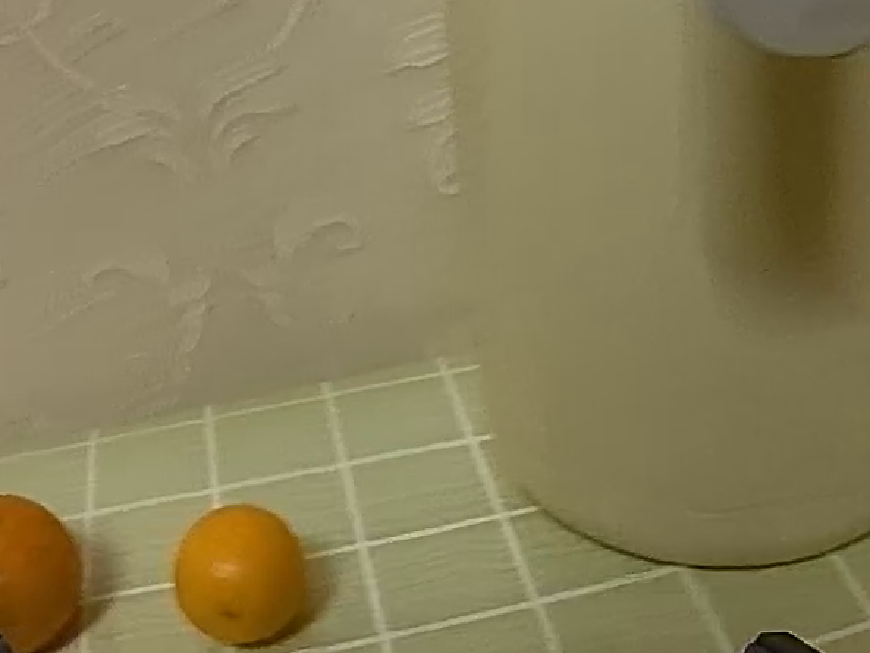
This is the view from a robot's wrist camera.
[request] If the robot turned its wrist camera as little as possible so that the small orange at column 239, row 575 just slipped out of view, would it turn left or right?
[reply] Right
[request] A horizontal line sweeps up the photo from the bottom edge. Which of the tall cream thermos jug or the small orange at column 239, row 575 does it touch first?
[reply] The small orange
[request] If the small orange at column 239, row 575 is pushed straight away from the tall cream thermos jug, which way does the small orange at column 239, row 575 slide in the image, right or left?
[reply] Left
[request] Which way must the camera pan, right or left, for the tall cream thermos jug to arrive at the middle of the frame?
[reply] Right
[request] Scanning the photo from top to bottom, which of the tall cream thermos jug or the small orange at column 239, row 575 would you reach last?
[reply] The small orange
